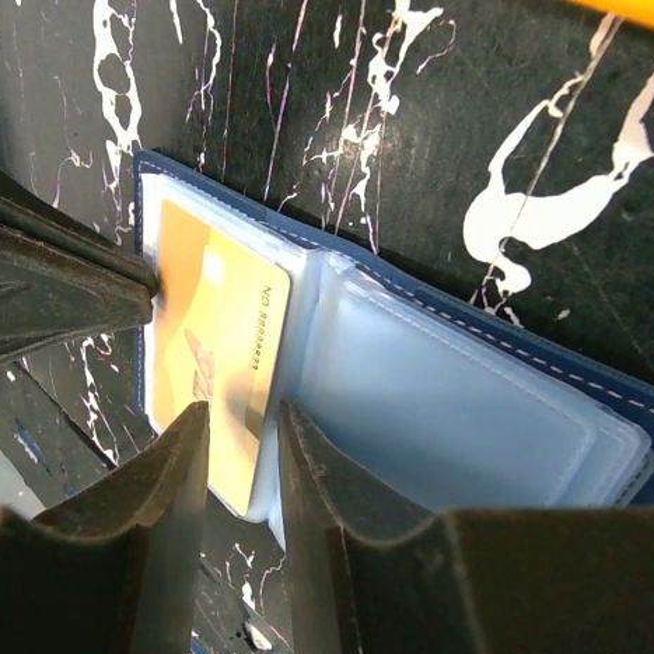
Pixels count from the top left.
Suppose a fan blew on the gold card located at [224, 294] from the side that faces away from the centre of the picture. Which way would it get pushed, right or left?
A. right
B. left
A

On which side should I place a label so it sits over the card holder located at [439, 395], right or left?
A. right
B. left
A

